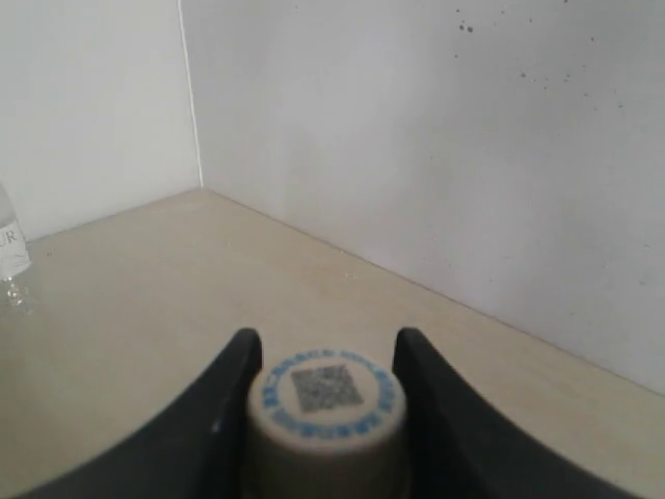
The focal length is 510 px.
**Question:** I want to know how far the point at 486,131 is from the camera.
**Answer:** Roughly 544 millimetres from the viewpoint.

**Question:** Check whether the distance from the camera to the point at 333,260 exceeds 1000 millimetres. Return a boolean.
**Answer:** False

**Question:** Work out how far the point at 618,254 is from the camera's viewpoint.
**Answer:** The depth is 495 millimetres.

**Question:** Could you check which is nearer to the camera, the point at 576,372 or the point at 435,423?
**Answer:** That would be the point at 435,423.

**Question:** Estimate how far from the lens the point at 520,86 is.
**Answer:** Roughly 503 millimetres from the viewpoint.

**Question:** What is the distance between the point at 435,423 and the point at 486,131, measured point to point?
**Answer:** About 501 millimetres, straight-line.

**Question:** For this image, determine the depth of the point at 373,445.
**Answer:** About 89 millimetres from the camera.

